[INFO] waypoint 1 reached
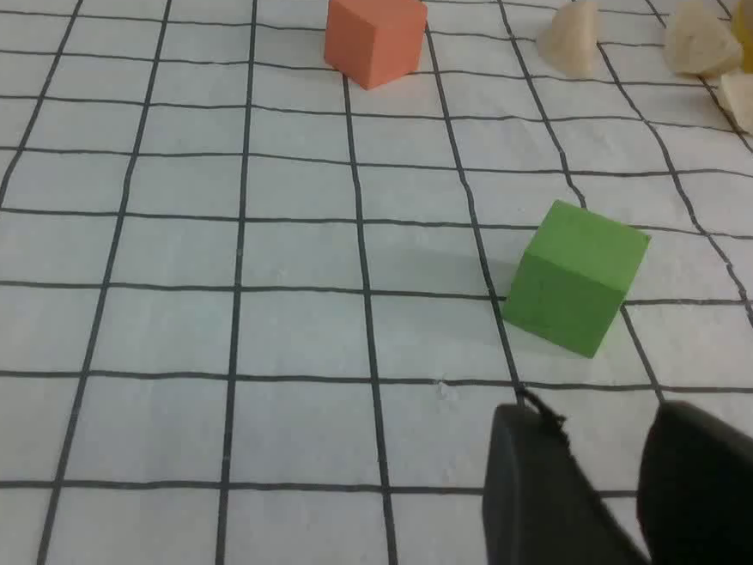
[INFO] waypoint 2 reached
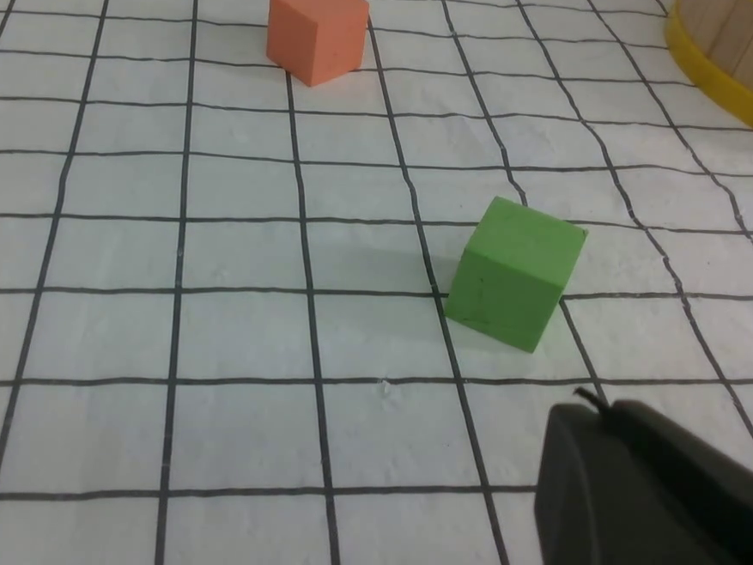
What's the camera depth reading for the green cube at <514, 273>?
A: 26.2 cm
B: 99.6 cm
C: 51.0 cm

A

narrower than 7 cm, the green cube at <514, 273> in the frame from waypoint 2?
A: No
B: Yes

B

